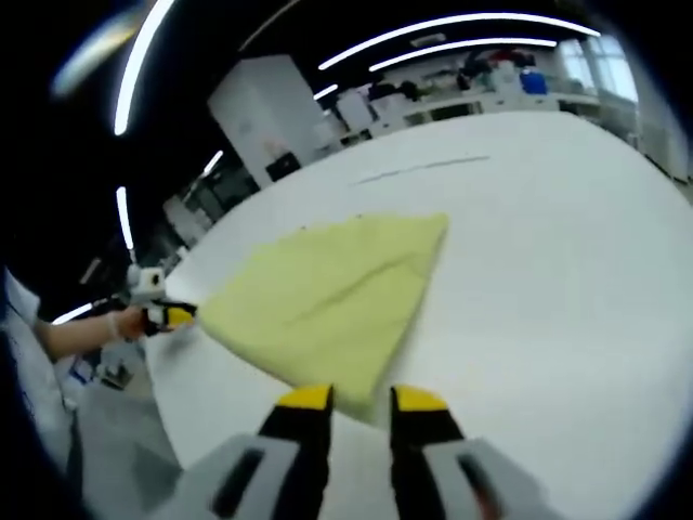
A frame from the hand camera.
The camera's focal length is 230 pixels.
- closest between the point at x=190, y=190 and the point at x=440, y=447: the point at x=440, y=447
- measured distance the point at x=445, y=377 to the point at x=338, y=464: 8.4 centimetres
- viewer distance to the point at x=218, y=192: 451.9 centimetres
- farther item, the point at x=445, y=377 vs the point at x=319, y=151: the point at x=319, y=151
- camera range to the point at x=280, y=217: 55.2 centimetres
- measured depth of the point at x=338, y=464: 10.2 centimetres
